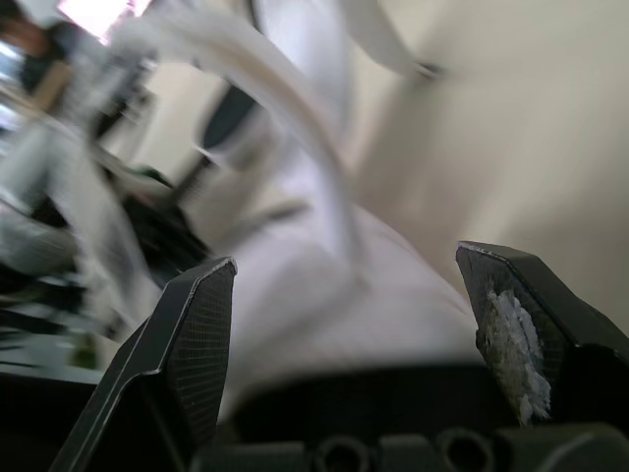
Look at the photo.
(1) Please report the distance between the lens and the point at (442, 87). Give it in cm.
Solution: 19.0
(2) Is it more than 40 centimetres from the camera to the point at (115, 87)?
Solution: no
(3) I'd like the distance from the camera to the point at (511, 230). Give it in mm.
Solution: 130
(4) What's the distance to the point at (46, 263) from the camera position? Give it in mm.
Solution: 297
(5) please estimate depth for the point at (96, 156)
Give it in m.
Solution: 0.186
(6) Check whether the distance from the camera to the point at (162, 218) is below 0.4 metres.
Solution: yes
